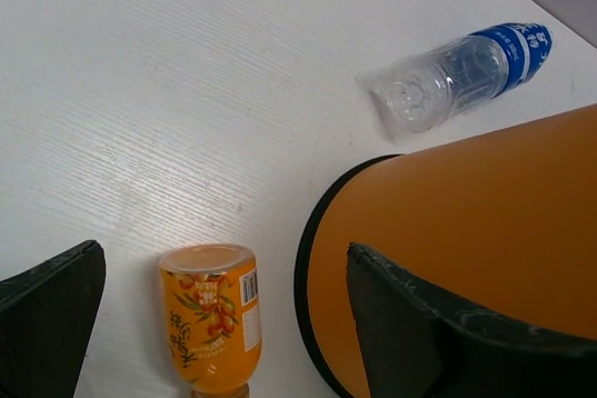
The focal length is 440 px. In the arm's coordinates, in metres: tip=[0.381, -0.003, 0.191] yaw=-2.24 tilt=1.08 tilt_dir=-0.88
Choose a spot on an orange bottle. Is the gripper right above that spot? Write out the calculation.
Orange bottle: pixel (209, 338)
Going straight down, the gripper lands at: (141, 261)
Gap right in the image ≈ 0.032 m
Gap up in the image ≈ -0.045 m
Image right, in the arm's axes = (cos(yaw), sin(yaw)) = (cos(-2.24), sin(-2.24)) = (-0.620, -0.784)
Image up, in the arm's axes = (-sin(yaw), cos(yaw)) = (0.784, -0.620)
Move = gap right · image right + gap up · image up = 0.032 · (-0.620, -0.784) + (-0.045) · (0.784, -0.620) = (-0.055, 0.003) m
New position = tip + move = (0.381, -0.003) + (-0.055, 0.003) = (0.326, 0.000) m
Distance to move = √((-0.055)² + 0.003²) = 0.055 m
Lined up (within 0.02 m)? 0.055 ≥ 0.02, so no
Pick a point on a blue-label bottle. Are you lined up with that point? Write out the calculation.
Blue-label bottle: pixel (459, 70)
Going straight down, the gripper lands at: (141, 261)
Gap right in the image ≈ 0.241 m
Gap up in the image ≈ 0.159 m
Image right, in the arm's axes = (cos(yaw), sin(yaw)) = (cos(-2.24), sin(-2.24)) = (-0.620, -0.784)
Image up, in the arm's axes = (-sin(yaw), cos(yaw)) = (0.784, -0.620)
Move = gap right · image right + gap up · image up = 0.241 · (-0.620, -0.784) + 0.159 · (0.784, -0.620) = (-0.025, -0.288) m
New position = tip + move = (0.381, -0.003) + (-0.025, -0.288) = (0.356, -0.291) m
Distance to move = √((-0.025)² + (-0.288)²) = 0.289 m
Lined up (within 0.02 m)? 0.289 ≥ 0.02, so no
